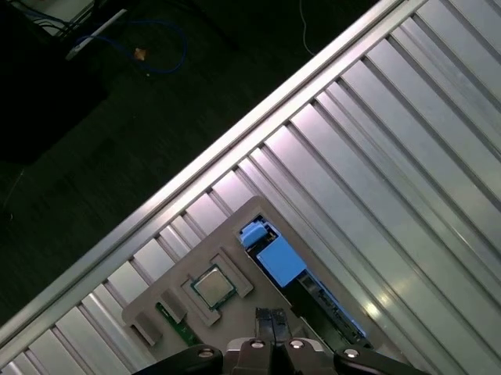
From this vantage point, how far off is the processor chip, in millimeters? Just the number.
330
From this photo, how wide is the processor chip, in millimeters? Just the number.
33
